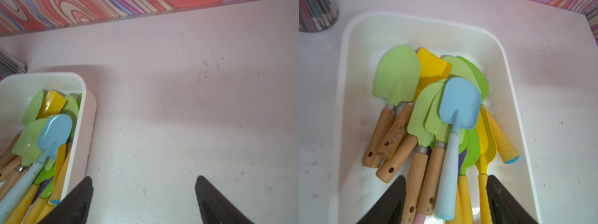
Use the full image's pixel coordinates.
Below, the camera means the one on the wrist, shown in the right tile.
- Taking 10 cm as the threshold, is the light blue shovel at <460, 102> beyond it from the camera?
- Yes.
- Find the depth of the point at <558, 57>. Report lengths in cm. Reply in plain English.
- From the viewpoint of this photo, the point at <558, 57> is 39.2 cm away.
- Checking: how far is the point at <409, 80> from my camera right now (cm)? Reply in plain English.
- The z-distance from the camera to the point at <409, 80> is 21.6 cm.
